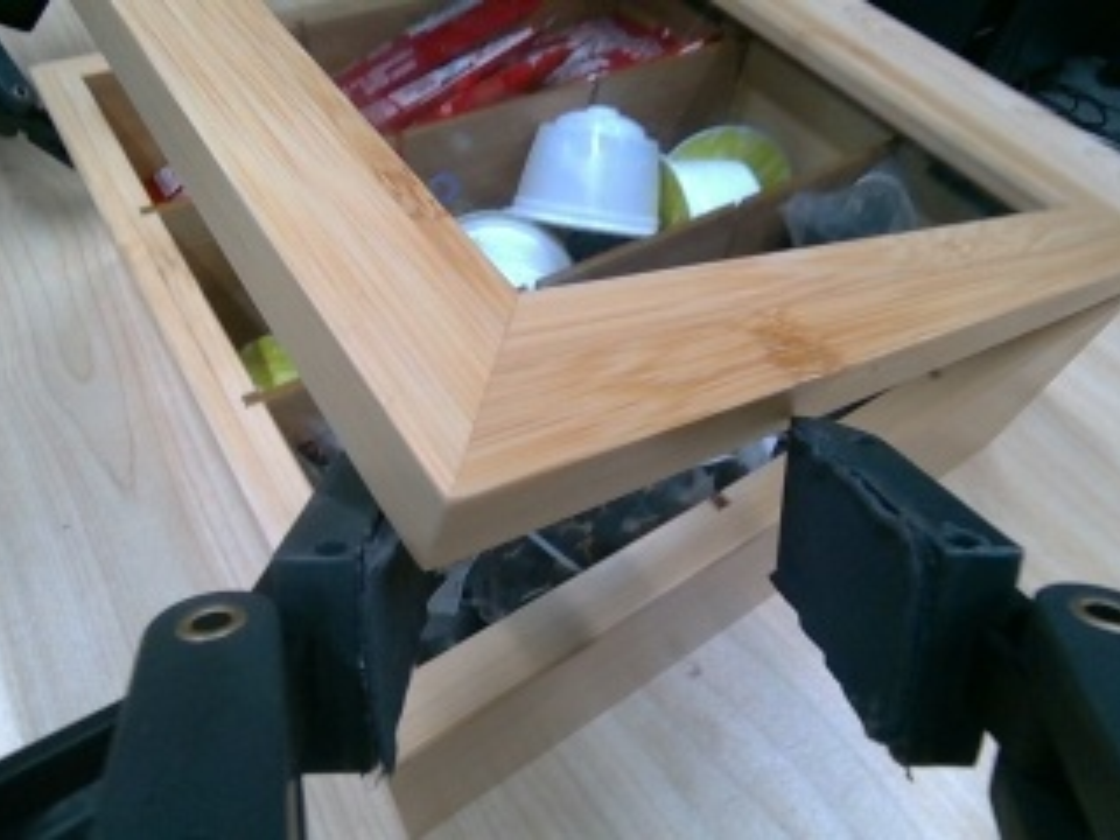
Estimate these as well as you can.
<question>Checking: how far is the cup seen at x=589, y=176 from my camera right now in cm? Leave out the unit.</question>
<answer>22.1</answer>
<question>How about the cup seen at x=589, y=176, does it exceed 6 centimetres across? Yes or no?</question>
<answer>No</answer>
